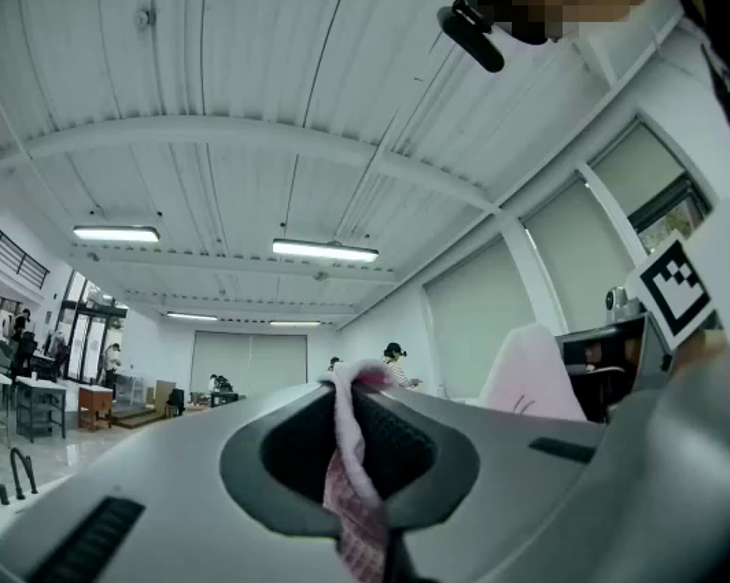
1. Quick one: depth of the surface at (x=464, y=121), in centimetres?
Estimated at 129.6 centimetres.
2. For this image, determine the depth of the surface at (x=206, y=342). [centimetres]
428.1 centimetres from the camera.
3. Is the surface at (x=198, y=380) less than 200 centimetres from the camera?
nope
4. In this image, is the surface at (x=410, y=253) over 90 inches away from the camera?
yep
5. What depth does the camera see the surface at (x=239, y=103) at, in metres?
That's 0.936 metres.
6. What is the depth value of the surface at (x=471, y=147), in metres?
1.532 metres or so.
